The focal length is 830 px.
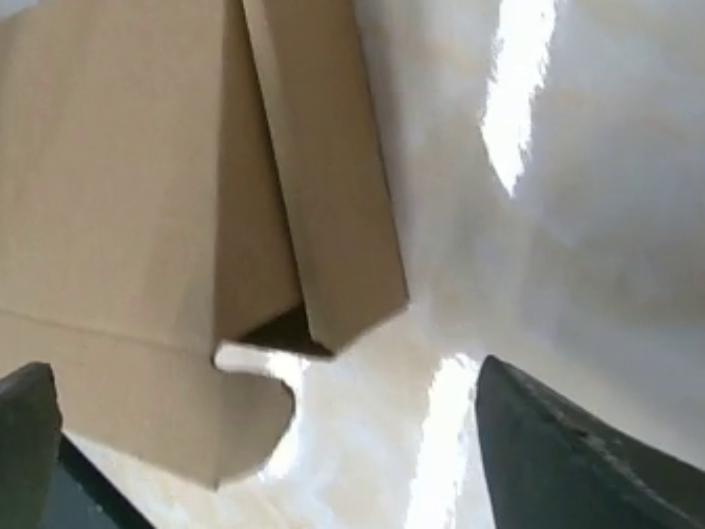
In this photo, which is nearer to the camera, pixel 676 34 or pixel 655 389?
pixel 676 34

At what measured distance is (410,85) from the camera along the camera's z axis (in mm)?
167

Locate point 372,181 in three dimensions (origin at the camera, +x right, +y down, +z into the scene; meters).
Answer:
(0.004, -0.017, 0.175)

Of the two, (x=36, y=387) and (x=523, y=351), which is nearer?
(x=36, y=387)

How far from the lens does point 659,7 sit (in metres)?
0.129

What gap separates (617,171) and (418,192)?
0.044 metres

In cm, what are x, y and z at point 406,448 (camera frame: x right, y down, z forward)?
(1.3, 4.5, 20.2)

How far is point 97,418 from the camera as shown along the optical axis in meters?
0.187

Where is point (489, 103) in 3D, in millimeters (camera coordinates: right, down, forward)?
(25, -30, 155)

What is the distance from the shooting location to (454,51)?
157 mm

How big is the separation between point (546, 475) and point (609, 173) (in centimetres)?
5.5

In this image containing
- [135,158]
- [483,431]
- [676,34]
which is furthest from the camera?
[135,158]

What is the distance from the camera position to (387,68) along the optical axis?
16.9 cm

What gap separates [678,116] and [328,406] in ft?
0.394

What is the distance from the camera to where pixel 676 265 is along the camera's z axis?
14.0cm

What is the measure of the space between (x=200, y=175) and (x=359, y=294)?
0.135 feet

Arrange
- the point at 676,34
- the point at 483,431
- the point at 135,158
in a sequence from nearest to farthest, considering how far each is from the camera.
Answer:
1. the point at 676,34
2. the point at 483,431
3. the point at 135,158

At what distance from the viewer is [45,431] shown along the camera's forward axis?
0.446 ft

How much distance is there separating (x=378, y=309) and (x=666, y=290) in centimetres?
5.8

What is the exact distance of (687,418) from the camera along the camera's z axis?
0.485ft

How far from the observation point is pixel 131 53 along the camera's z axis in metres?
0.177

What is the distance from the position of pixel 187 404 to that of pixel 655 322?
0.292 feet
